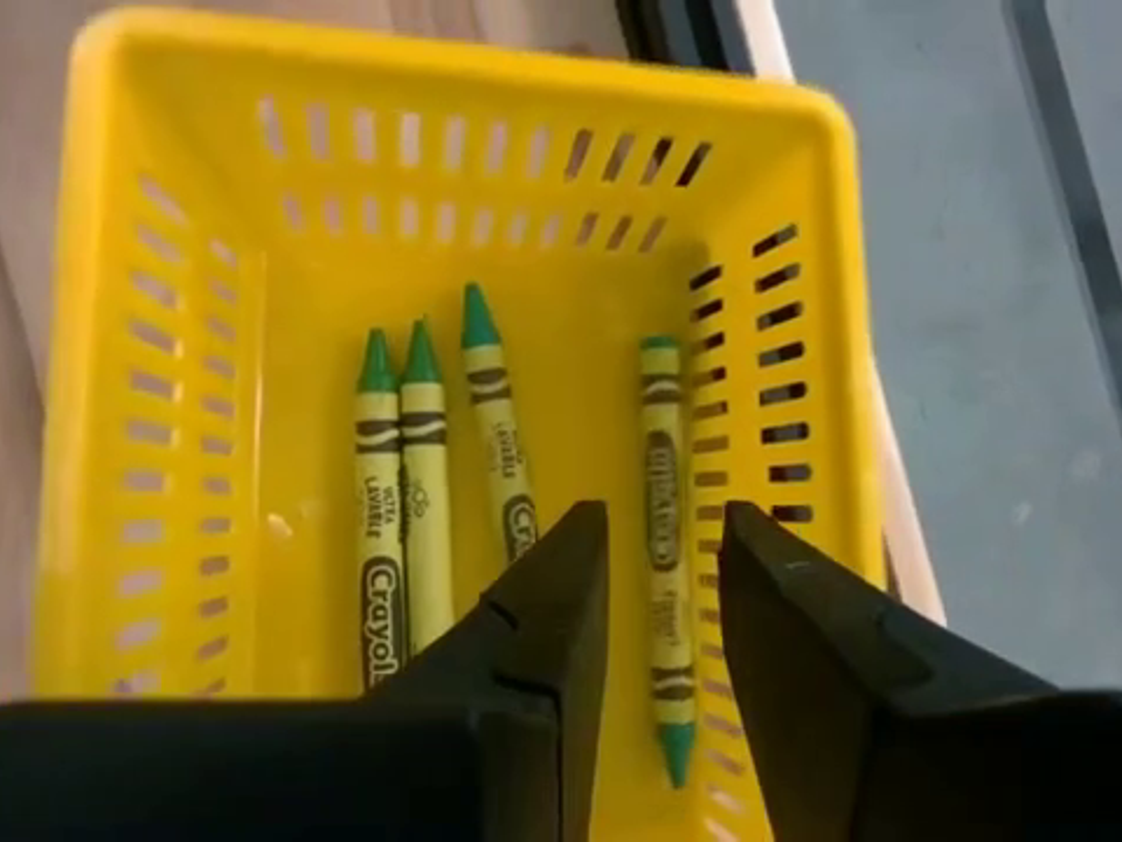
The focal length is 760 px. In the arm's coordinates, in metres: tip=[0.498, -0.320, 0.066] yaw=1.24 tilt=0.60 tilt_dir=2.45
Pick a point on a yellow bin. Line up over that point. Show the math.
Yellow bin: at (321, 174)
Where the gripper would land: (599, 552)
Gap right in the picture ≈ -0.056 m
Gap up in the picture ≈ 0.062 m
Picture right, in the arm's axes = (cos(yaw), sin(yaw)) = (cos(1.24), sin(1.24)) = (0.325, 0.946)
Picture up, in the arm's axes = (-sin(yaw), cos(yaw)) = (-0.946, 0.325)
Move = gap right * picture right + gap up * picture up = -0.056 * (0.325, 0.946) + 0.062 * (-0.946, 0.325) = (-0.077, -0.033) m
Target = tip + move = (0.498, -0.320) + (-0.077, -0.033) = (0.421, -0.353) m
Length of the move = sqrt((-0.077)^2 + (-0.033)^2) = 0.084 m
Lined up to begin with (within 0.02 m)? 0.084 >= 0.02, so no
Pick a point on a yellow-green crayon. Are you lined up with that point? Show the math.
Yellow-green crayon: at (660, 347)
Where the gripper would land: (599, 552)
Gap right in the picture ≈ 0.012 m
Gap up in the picture ≈ 0.043 m
Picture right, in the arm's axes = (cos(yaw), sin(yaw)) = (cos(1.24), sin(1.24)) = (0.325, 0.946)
Picture up, in the arm's axes = (-sin(yaw), cos(yaw)) = (-0.946, 0.325)
Move = gap right * picture right + gap up * picture up = 0.012 * (0.325, 0.946) + 0.043 * (-0.946, 0.325) = (-0.037, 0.025) m
Target = tip + move = (0.498, -0.320) + (-0.037, 0.025) = (0.461, -0.295) m
Length of the move = sqrt((-0.037)^2 + 0.025^2) = 0.045 m
Lined up (within 0.02 m)? 0.045 >= 0.02, so no
